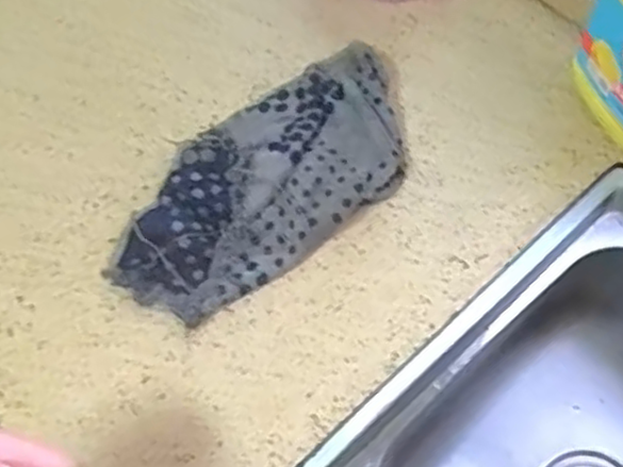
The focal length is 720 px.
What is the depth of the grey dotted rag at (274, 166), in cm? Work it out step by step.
Endpoints: (109, 278), (394, 101)
Physical size: about 28.1 cm
Size in pixels = sqrt((394 - 109)^2 + (278 - 101)^2) = 335 px
Depth = focal length * physical size / size in pixels = 720 * 28.1 / 335 = 60.4 cm
